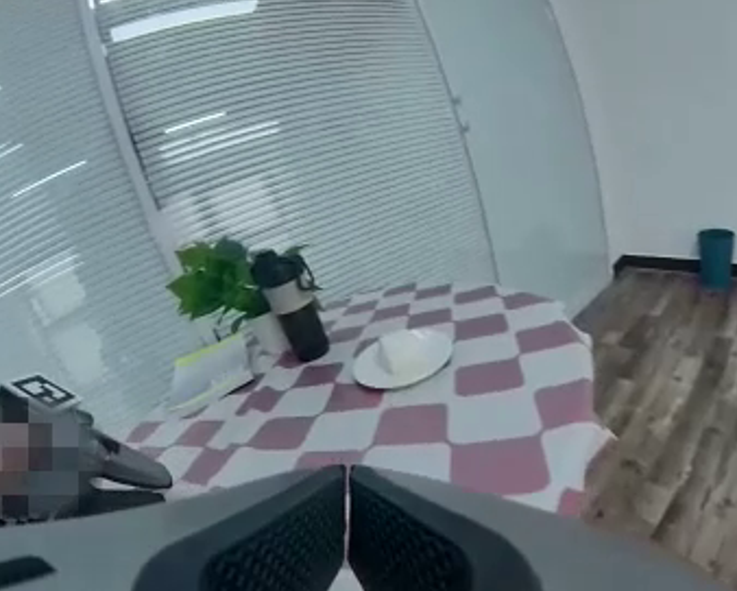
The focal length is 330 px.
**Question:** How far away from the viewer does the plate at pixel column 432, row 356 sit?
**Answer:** about 47cm

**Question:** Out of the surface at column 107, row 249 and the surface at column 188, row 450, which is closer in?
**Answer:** the surface at column 188, row 450

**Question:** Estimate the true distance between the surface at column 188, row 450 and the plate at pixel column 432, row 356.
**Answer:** about 40cm

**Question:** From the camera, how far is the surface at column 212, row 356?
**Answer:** about 72cm

